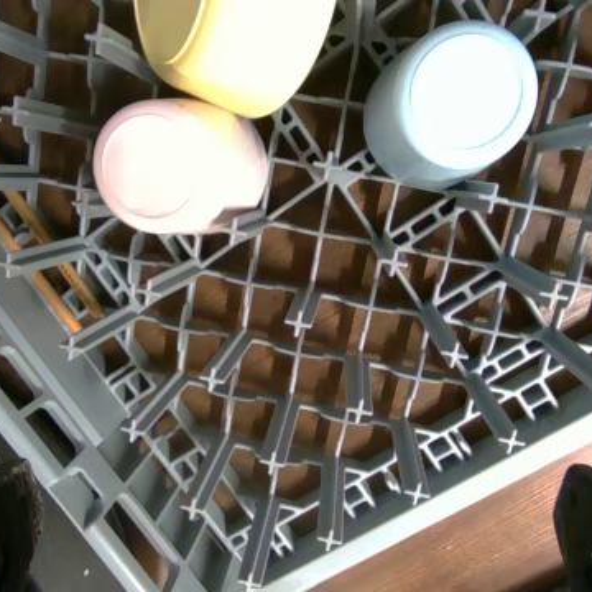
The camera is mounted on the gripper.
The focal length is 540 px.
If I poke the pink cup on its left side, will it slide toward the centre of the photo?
yes
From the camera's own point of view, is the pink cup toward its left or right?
left
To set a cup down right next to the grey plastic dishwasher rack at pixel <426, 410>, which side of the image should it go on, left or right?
right
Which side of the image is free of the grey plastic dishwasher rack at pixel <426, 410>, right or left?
left
